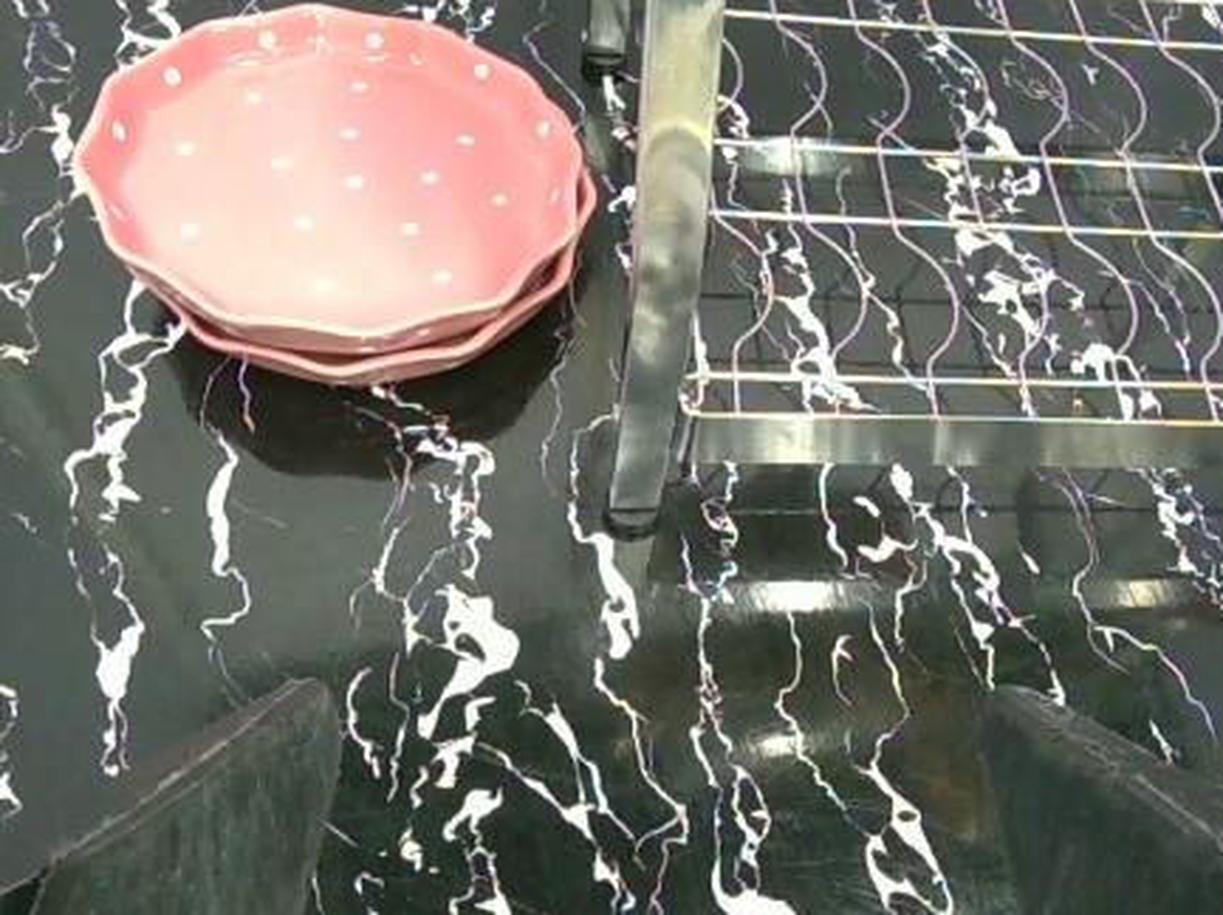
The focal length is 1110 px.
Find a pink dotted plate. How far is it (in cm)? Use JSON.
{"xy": [329, 179], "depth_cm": 45.6}
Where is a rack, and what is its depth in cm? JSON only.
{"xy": [1159, 207], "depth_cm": 54.7}
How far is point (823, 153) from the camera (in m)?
0.538
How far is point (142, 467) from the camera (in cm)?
42.0
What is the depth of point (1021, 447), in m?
0.392
